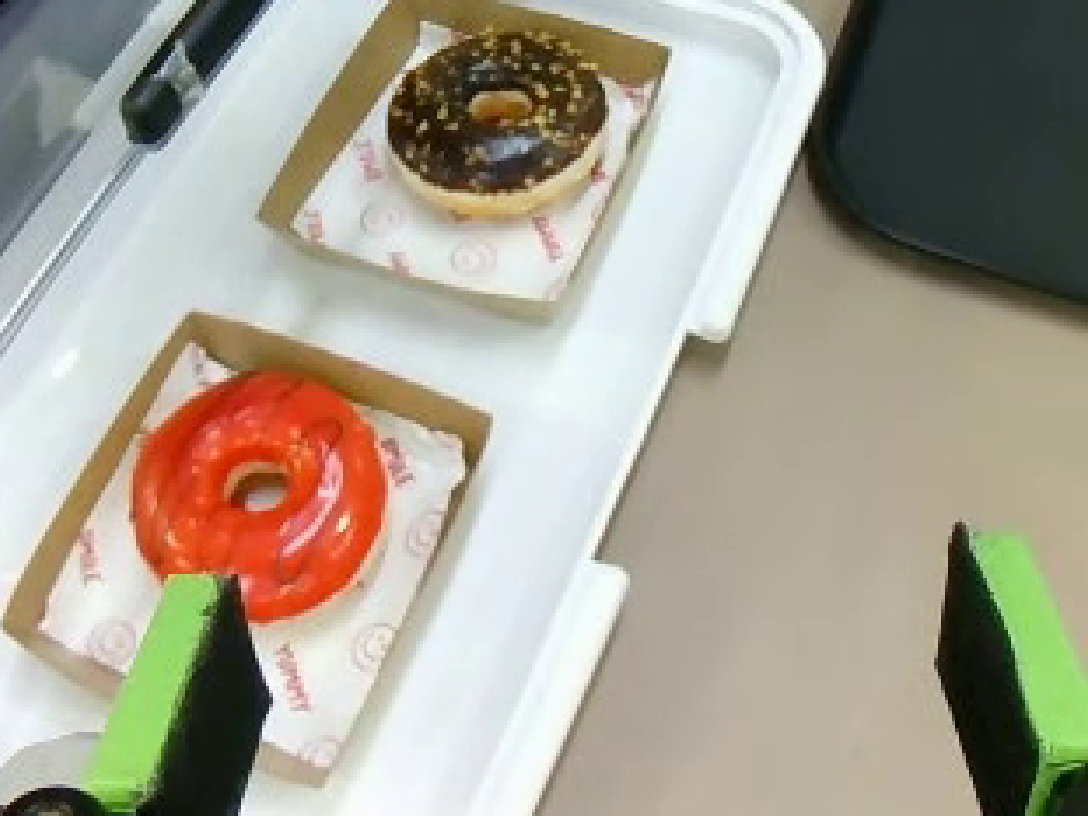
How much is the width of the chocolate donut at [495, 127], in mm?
91 millimeters.

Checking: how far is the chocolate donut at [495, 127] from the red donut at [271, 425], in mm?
164 millimeters.

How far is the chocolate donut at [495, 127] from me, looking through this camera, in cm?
53.1 centimeters.

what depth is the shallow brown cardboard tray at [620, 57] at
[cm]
55.7 centimeters.

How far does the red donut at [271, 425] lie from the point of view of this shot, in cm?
44.3 centimeters.

